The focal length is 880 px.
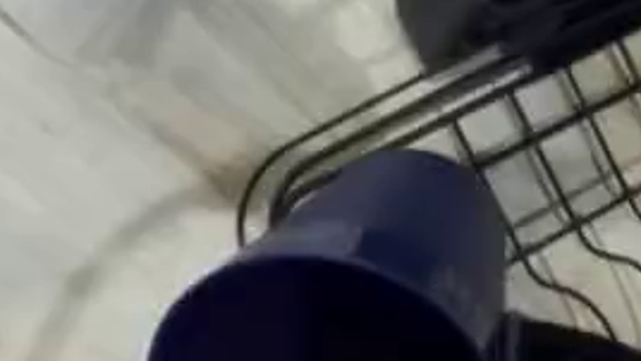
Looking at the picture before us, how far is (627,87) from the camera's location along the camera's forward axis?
383 millimetres

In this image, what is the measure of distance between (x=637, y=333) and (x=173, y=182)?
214 mm

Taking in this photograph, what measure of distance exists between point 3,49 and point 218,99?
0.078 metres

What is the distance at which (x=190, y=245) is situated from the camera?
1.200 ft

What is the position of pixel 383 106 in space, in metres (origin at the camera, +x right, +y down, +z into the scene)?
(0.027, -0.031, 0.375)

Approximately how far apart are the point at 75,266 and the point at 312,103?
11.2cm

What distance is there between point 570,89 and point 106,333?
0.718 feet

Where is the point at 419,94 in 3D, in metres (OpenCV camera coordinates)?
(0.043, -0.037, 0.375)

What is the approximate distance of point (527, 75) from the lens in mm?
370

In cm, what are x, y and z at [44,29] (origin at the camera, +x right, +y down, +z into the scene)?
(-10.1, -5.6, 36.1)

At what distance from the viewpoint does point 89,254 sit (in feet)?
1.185

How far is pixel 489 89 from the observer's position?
378mm

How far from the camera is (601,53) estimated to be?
1.253 ft

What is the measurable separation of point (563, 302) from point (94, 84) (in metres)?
0.213

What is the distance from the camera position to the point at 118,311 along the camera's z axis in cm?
36.2

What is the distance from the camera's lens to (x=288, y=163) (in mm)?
370

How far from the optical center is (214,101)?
36.7 cm

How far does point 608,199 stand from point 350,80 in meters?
0.127
